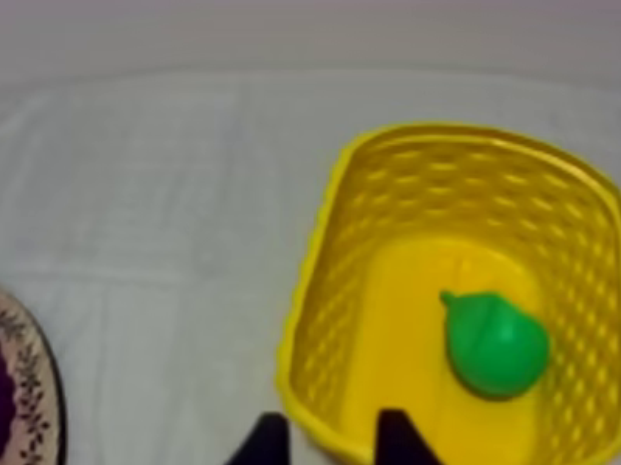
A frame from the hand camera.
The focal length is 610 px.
Prompt: In this image, would the basket located at (314, 295) be right or left of the pear located at (496, 344)?
Response: left

Prompt: Is the pear located at (496, 344) too broad to fit between fingers with a 28 millimetres opening? Write 1 for yes and 0 for no.
Response: 1

